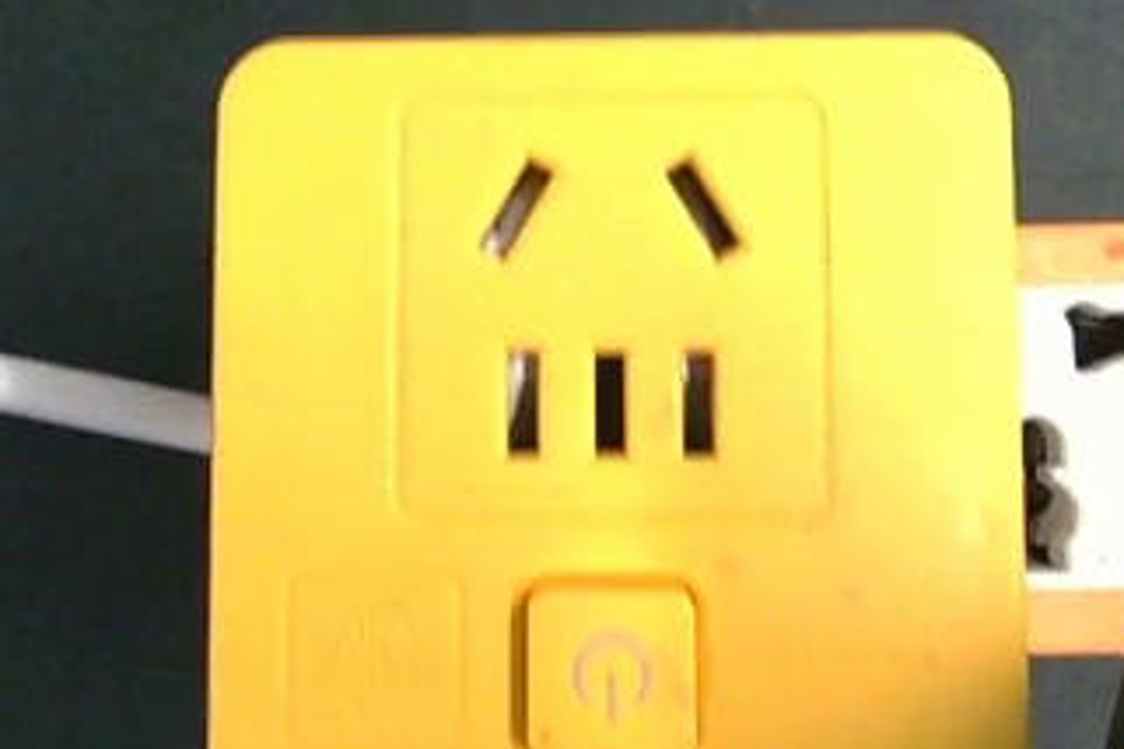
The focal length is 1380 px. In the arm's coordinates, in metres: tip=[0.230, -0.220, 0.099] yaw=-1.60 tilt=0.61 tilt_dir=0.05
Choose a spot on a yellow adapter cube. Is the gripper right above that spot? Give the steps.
Yellow adapter cube: at (621, 369)
Spot straight below the gripper: (489, 693)
Gap right in the picture ≈ 0.009 m
Gap up in the picture ≈ 0.023 m
Picture right, in the arm's axes = (cos(yaw), sin(yaw)) = (cos(-1.60), sin(-1.60)) = (-0.029, -1.000)
Picture up, in the arm's axes = (-sin(yaw), cos(yaw)) = (1.000, -0.029)
Move = gap right × picture right + gap up × picture up = 0.009 × (-0.029, -1.000) + 0.023 × (1.000, -0.029) = (0.023, -0.010) m
Target = tip + move = (0.230, -0.220) + (0.023, -0.010) = (0.253, -0.230) m
Distance to move = √(0.023² + (-0.010)²) = 0.025 m
Lined up (within 0.02 m)? 0.025 ≥ 0.02, so no
